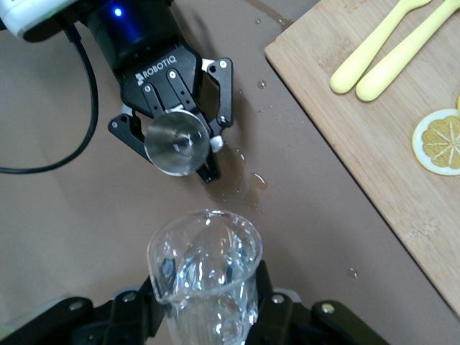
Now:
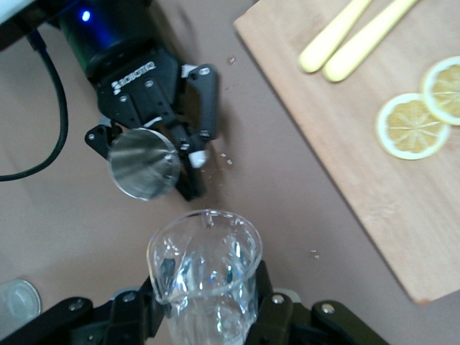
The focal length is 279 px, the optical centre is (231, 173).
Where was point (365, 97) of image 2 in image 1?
[398, 115]
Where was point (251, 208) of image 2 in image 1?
[286, 226]
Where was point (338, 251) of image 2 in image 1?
[378, 269]
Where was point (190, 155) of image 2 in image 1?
moved
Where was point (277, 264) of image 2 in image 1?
[314, 283]
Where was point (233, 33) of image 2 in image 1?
[264, 59]
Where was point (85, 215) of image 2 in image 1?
[125, 235]
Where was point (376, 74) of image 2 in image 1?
[408, 92]
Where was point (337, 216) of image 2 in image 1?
[374, 234]
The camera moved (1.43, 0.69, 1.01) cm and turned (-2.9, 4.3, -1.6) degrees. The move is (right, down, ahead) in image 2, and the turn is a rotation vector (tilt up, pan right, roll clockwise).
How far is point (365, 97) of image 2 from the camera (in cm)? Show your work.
Same point in image 1: (398, 115)
Lens distortion: small
Without the rotation = (398, 115) rotated by (2.9, -4.3, 1.6) degrees = (374, 107)
Disparity in y = 107 − 97 = 10 px
Pixels from centre = 107 − 173 = -66 px
Depth = (focal length × move down − pixels from centre × move ahead) / disparity = (279 × 0.69 − (-66) × 1.01) / 10 = (192.51 − (-66.66)) / 10 = 259.17 / 10 = 25.9 cm
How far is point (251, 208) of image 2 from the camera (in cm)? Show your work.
Same point in image 1: (286, 226)
Lens distortion: small
Without the rotation = (286, 226) rotated by (2.9, -4.3, 1.6) degrees = (263, 212)
Disparity in x = 263 − 251 = 12 px
Pixels from centre = 263 − 231 = 32 px
Depth = (focal length × move right − pixels from centre × move ahead) / disparity = (279 × 1.43 − 32 × 1.01) / 12 = (398.97 − 32.32) / 12 = 366.65 / 12 = 30.6 cm
